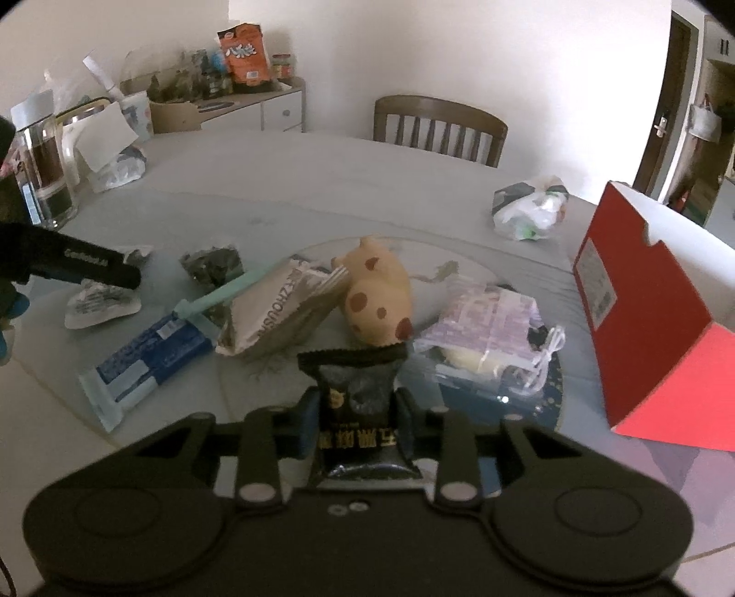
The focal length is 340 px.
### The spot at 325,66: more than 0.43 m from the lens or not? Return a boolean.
true

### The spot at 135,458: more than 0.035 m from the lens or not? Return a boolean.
true

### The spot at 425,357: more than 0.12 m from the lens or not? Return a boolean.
true

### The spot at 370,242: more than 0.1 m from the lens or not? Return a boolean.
true

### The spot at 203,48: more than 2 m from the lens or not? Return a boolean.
false

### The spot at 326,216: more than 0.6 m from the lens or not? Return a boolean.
false

